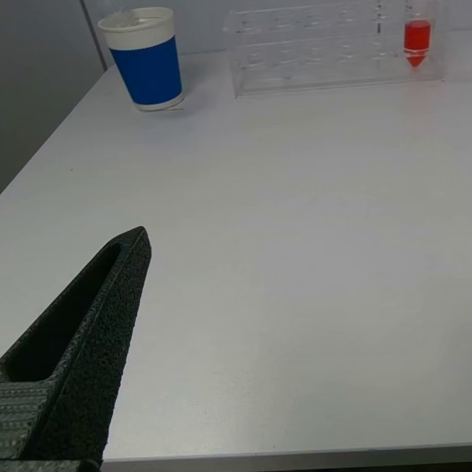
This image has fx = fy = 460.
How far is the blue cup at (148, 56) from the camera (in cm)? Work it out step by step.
True size ~ 6.9 cm
Endpoints: (114, 61), (177, 53)
Size in the image = sqrt((177 - 114)**2 + (61 - 53)**2) = 64 px
Distance from the camera = focal length * true size / size in the image = 460 * 6.9 / 64 = 49.6 cm
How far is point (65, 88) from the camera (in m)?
0.77
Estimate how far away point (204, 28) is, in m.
0.66
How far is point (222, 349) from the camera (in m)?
0.26
